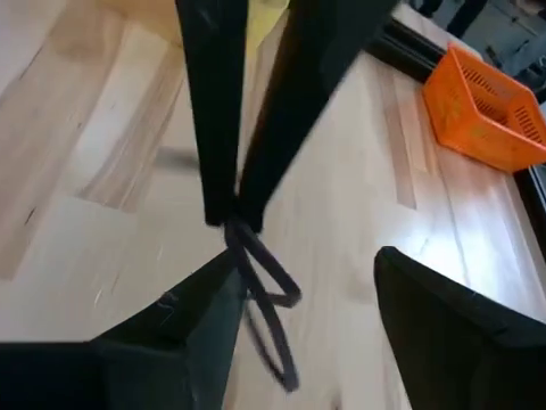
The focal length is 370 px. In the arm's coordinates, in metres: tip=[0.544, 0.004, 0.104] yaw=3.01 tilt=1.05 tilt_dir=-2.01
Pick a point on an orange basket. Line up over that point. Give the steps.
Orange basket: pixel (489, 124)
Spot straight below the gripper: (205, 346)
Gap right in the image ~ 0.245 m
Gap up in the image ~ 0.224 m
Image right, in the arm's axes = (cos(yaw), sin(yaw)) = (cos(3.01), sin(3.01)) = (-0.991, 0.131)
Image up, in the arm's axes = (-sin(yaw), cos(yaw)) = (-0.131, -0.991)
Move = gap right * image right + gap up * image up = 0.245 * (-0.991, 0.131) + 0.224 * (-0.131, -0.991) = (-0.272, -0.190) m
Goal = tip + move = (0.544, 0.004) + (-0.272, -0.190) = (0.272, -0.186) m
Length of the move = sqrt((-0.272)**2 + (-0.190)**2) = 0.332 m
Already lined up (within 0.02 m)? 0.332 >= 0.02, so no
